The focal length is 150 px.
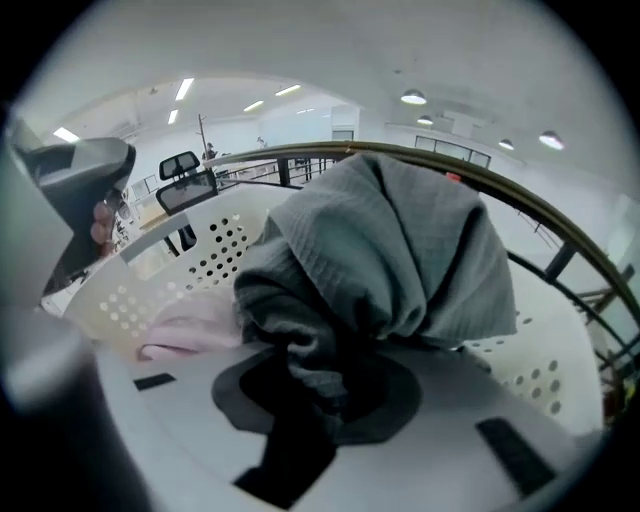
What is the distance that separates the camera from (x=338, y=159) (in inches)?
22.88

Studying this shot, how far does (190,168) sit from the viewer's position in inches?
36.41

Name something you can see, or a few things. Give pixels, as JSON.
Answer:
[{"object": "grey garment", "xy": [391, 261]}]

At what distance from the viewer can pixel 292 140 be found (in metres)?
4.865

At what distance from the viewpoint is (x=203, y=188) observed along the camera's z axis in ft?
3.469

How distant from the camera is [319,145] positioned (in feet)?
1.928
